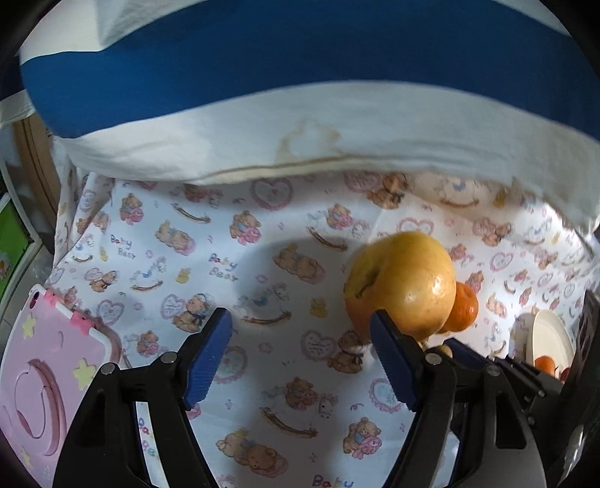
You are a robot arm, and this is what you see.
Prompt: Is the surface at (252, 427) set back farther from the camera than the surface at (390, 119)?
Response: Yes

Prompt: What's the distance from my viewpoint to the surface at (358, 130) (cm)? Round it. Tell me briefly.
Response: It's about 9cm away.

Prompt: which is deeper the surface at (229, 419) or the surface at (231, 131)
Tell me briefly.
Response: The surface at (229, 419) is further away.

Prompt: Tell me the distance from the viewpoint to the surface at (276, 154). Report lengths in cm. Round it. Tell me briefly.
Response: Maybe 10cm.

Prompt: distance the surface at (229, 419) and the surface at (231, 131)
Report lengths in cm. Round it. Tell me briefly.
Response: Estimated: 18cm.

Prompt: Work out how far the surface at (287, 235) is from the camera's viewpoint. Report lengths in cm. Round it. Tell me briefly.
Response: Depth: 21cm.

Prompt: Estimate the true distance between the surface at (252, 427) and the surface at (390, 119). Report lengths in cm. Round it. Tell me briefly.
Response: Just about 20cm.

